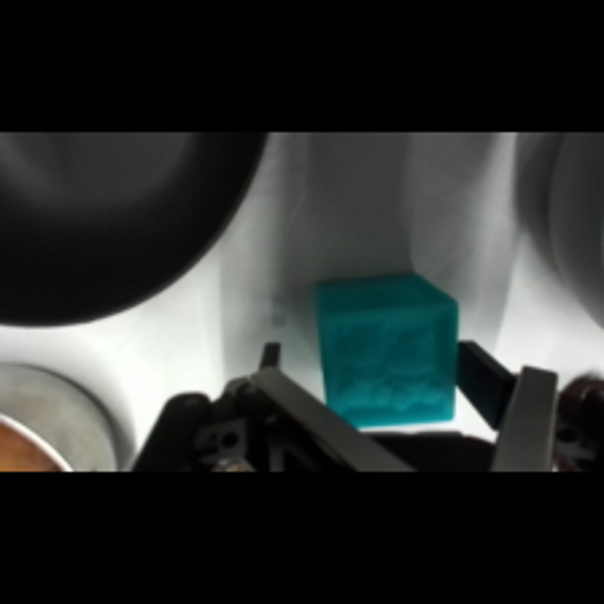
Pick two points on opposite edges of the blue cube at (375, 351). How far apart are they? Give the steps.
Actual span ≈ 5.7 cm
Edges: (322, 356), (456, 345)
Apparent span = √((456 − 322)² + (356 − 345)²) = 134 px
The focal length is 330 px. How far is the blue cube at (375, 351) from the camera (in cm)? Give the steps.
Distance = focal length × actual span ÷ apparent span = 330 × 5.7 ÷ 134 = 14.0 cm
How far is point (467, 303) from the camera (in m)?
0.181
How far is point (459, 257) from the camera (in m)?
0.173
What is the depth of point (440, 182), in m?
0.162
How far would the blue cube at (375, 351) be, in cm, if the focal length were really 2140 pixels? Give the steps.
Distance = focal length × actual span ÷ apparent span = 2140 × 5.7 ÷ 134 = 91.0 cm
